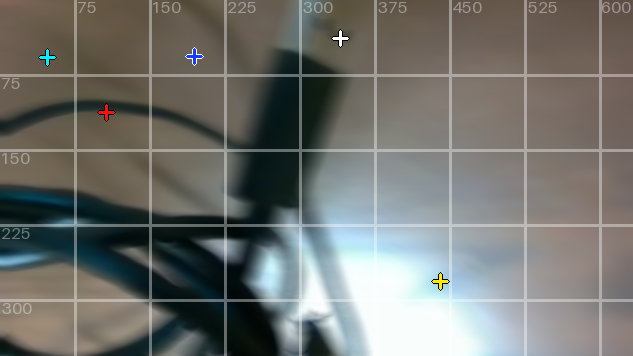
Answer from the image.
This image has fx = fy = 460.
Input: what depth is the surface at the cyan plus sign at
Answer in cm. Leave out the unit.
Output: 25.3
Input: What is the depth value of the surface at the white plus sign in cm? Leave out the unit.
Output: 22.7
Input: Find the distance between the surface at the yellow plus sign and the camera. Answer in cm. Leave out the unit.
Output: 24.2
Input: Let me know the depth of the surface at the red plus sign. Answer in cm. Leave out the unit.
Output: 25.3
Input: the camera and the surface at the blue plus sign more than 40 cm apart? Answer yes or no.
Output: no
